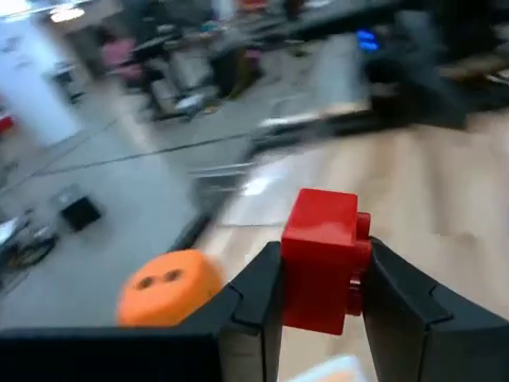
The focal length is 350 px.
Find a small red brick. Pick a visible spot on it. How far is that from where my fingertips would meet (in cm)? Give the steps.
Where the fingertips would meet: pixel (322, 254), depth: about 11.0 cm
Small red brick: pixel (320, 260), depth: about 9.0 cm
Ahead = object depth - fingertip depth = 9.0 - 11.0 = -2.0 cm
Right of the fingertips: about -0.2 cm
Down from the fingertips: about -0.2 cm
Distance = sqrt(ahead^2 + right^2 + down^2) = sqrt((-2.0)^2 + (-0.2)^2 + (-0.2)^2) = 2.0 cm
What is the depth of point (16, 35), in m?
3.960
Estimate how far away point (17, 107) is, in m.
4.080
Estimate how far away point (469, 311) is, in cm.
6.3
